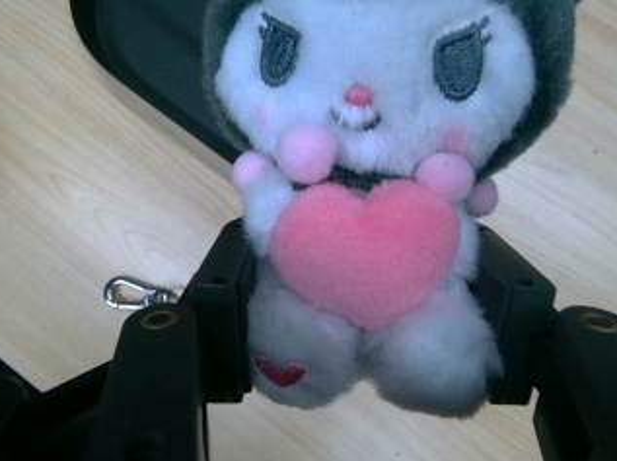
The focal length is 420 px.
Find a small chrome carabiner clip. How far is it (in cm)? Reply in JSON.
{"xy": [123, 286], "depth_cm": 32.0}
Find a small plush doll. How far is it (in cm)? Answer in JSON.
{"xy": [384, 98], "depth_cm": 7.8}
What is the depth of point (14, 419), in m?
0.054
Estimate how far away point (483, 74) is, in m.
0.076
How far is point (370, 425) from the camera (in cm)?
30.3
